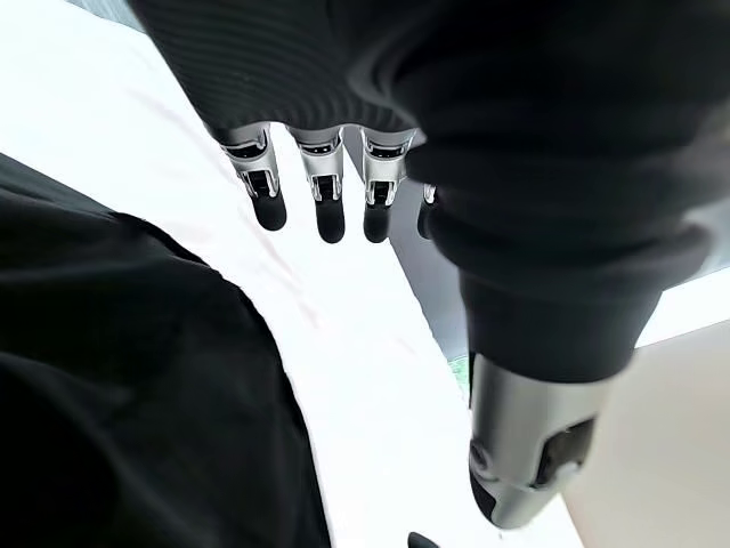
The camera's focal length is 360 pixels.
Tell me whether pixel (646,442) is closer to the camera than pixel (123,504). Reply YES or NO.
NO
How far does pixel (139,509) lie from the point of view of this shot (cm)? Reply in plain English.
Estimated at 13.1 cm.
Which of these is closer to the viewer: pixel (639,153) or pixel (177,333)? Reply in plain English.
Pixel (639,153), I think.
